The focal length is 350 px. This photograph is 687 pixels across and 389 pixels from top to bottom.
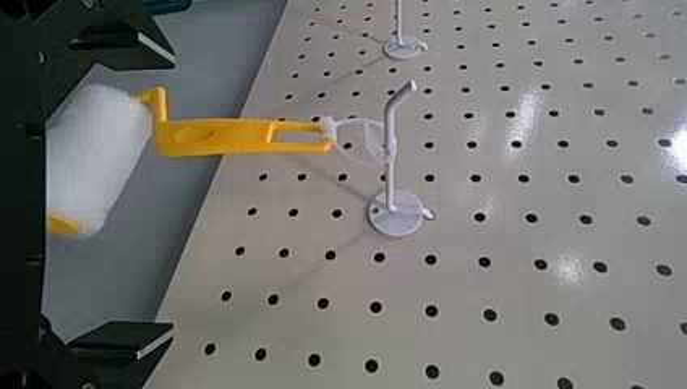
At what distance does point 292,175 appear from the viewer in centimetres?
24.7

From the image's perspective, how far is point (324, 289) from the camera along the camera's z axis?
0.20 m

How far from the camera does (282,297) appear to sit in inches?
7.76

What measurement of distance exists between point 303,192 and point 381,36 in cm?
18.7

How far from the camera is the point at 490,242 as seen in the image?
0.650 feet

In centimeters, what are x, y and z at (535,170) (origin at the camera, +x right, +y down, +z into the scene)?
(12.0, -1.6, 22.1)

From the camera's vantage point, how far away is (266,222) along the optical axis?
8.95 inches

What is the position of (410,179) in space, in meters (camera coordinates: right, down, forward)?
(0.043, -0.012, 0.231)

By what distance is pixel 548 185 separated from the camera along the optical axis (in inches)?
8.40

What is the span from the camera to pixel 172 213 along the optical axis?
0.920 feet

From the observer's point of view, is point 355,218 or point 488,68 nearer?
point 355,218

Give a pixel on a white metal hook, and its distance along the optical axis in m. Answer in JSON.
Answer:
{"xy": [392, 138], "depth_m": 0.155}

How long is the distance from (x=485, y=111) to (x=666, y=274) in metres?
0.14

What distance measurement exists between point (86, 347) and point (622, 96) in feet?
1.08

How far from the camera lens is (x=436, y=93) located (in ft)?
0.90

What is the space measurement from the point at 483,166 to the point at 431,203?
0.04m

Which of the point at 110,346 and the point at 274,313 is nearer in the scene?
the point at 110,346

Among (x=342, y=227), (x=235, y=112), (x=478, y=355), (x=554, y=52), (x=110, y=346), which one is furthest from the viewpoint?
(x=235, y=112)
